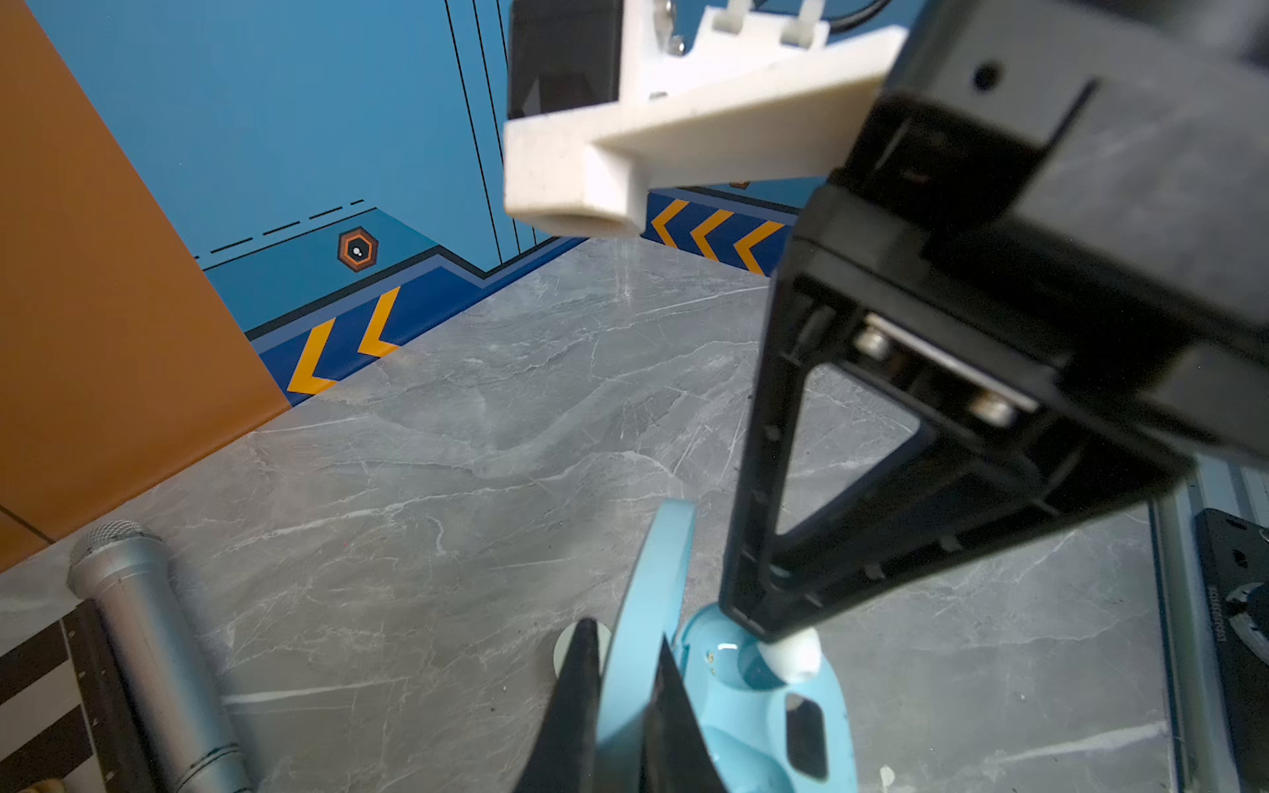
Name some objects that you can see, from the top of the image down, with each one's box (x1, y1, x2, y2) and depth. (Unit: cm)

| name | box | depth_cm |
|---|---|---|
| silver microphone | [67, 521, 252, 793] | 30.8 |
| white round object | [759, 627, 822, 684] | 10.4 |

